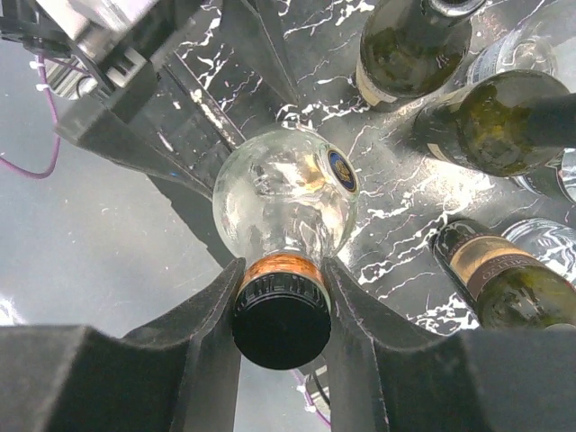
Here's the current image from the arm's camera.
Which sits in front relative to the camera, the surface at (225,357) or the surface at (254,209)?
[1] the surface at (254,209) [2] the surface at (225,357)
2
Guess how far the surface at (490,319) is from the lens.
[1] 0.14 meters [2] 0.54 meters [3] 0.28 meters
3
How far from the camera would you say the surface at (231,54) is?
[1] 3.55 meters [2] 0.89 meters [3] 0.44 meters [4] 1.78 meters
3
